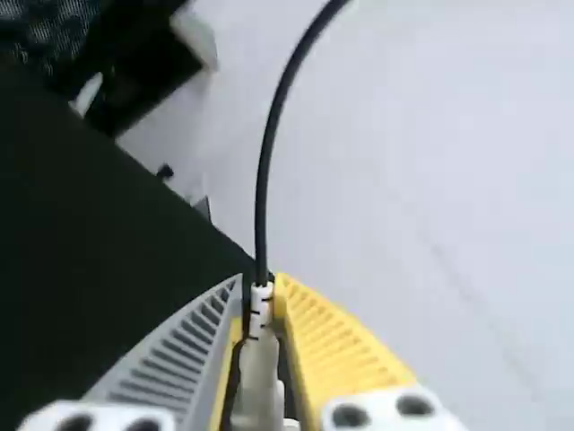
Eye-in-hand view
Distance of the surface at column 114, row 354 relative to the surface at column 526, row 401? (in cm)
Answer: approx 62.9 cm
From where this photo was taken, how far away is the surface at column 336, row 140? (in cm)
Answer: Depth: 97.6 cm.
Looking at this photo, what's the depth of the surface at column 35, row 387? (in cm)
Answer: The depth is 22.6 cm.
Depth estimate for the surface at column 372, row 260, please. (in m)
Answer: Estimated at 0.822 m.
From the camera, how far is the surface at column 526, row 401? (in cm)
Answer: The surface at column 526, row 401 sits about 62.3 cm away.
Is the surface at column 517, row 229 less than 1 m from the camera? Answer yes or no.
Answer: yes
